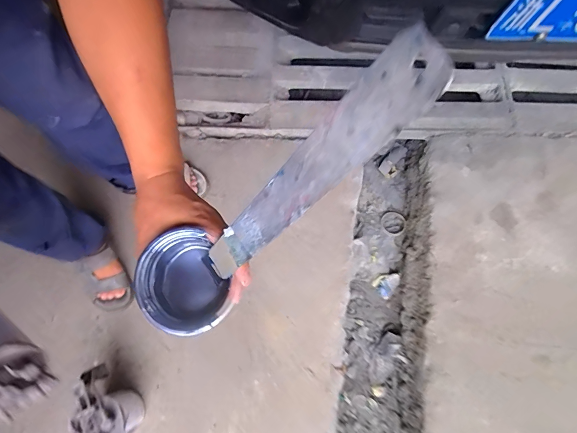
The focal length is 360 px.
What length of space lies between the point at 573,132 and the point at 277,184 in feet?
4.172

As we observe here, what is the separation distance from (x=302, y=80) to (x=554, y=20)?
70.5 centimetres

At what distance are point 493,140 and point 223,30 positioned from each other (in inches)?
37.30

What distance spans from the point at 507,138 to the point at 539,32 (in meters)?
0.499

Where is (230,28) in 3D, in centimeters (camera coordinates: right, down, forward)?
(-19.4, -63.3, 121.4)

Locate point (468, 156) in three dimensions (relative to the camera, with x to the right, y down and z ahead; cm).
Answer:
(55.9, -18.7, 112.7)

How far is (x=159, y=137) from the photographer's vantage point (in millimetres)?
352

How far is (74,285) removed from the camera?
0.971 meters

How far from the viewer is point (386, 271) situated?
47.50 inches

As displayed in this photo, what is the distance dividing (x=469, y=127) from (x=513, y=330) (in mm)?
602

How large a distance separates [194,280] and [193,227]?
0.065 metres

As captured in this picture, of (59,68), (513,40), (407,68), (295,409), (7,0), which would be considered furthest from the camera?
(295,409)

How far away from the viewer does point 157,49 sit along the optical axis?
332 mm

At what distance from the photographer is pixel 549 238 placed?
3.425 ft

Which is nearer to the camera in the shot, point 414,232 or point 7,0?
point 7,0

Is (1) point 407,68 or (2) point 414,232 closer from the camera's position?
(1) point 407,68

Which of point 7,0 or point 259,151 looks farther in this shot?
point 259,151

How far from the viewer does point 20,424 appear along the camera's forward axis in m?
0.845

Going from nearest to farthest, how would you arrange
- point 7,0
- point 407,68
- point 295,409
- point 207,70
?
point 407,68 → point 7,0 → point 295,409 → point 207,70

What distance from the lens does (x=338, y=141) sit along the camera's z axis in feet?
0.614

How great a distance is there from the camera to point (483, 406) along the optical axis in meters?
0.910

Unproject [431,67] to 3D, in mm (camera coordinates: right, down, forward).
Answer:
(55, -58, 140)

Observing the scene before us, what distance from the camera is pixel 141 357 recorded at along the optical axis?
3.036 ft
